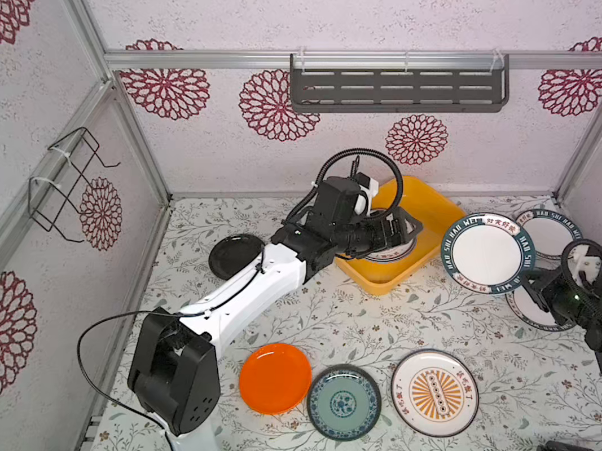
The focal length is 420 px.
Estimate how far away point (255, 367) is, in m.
0.900
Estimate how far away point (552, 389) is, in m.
0.880
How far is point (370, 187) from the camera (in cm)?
77.0
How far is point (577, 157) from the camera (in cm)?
117.3
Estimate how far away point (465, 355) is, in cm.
92.9
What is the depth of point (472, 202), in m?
1.235
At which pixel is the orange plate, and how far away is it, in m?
(274, 378), 0.875 m
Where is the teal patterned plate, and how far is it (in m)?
(344, 401), 0.859 m
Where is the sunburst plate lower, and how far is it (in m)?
(433, 392), 0.870 m
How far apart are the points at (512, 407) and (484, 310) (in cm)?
22.2
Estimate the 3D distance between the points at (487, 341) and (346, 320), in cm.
32.4
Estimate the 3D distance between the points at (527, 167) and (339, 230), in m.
0.792
